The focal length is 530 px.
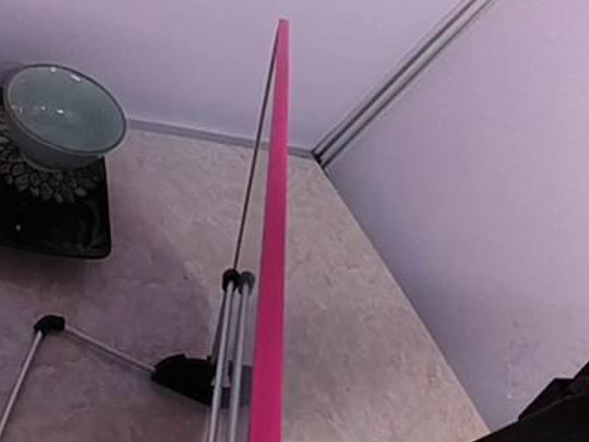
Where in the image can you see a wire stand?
(227, 364)

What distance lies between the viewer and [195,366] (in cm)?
39.5

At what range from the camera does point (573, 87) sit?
2.379 feet

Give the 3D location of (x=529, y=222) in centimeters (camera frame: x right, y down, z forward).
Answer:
(36.6, -0.1, 77.1)

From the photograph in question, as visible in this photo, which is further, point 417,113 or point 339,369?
point 417,113

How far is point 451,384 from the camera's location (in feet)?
2.392

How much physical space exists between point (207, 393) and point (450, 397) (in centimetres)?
42.6

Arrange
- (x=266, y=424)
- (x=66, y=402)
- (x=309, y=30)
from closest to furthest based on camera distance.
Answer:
1. (x=266, y=424)
2. (x=66, y=402)
3. (x=309, y=30)

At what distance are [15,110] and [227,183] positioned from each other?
304 mm

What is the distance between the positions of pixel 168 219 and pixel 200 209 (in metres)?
0.059

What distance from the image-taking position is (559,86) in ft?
2.421

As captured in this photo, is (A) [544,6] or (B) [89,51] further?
(A) [544,6]

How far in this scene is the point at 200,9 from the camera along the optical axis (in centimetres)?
56.4

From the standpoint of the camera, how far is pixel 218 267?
0.552m

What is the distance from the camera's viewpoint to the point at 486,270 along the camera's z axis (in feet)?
2.670

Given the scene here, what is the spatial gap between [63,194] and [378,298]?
46.3 centimetres

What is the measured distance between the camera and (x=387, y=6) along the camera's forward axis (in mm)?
728

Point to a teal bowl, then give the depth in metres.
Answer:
(65, 116), 0.468 metres

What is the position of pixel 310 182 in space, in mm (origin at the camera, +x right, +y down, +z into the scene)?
(26, -62, 846)
